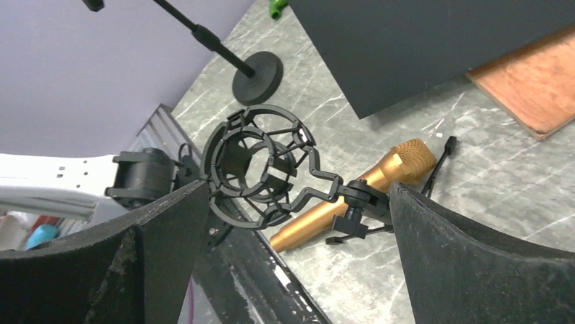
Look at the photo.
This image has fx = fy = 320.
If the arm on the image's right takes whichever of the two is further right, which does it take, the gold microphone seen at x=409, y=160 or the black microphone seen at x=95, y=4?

The gold microphone

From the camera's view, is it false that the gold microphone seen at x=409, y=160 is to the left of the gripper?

Yes

